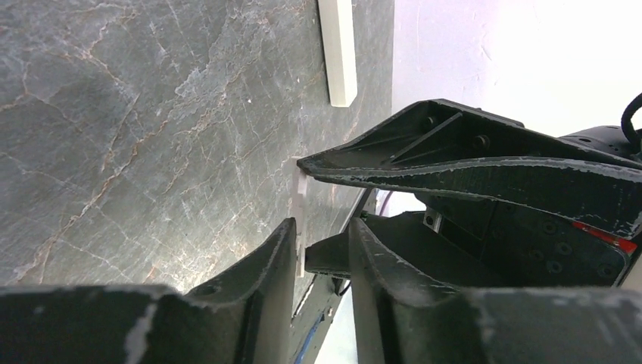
camera depth of the spot at pixel [191, 186] (centimetres)	17.7
range to the spot at pixel [585, 193] (centimetres)	10.8
the spot at pixel [601, 269]/the spot at pixel [474, 150] farther from lens	spot at pixel [474, 150]
camera depth of the spot at pixel [478, 46] (centimetres)	58.5
the spot at pixel [82, 221] / the spot at pixel [191, 186] distance (centimetres)	5.7
camera range to the spot at pixel [341, 271] (centimetres)	15.7
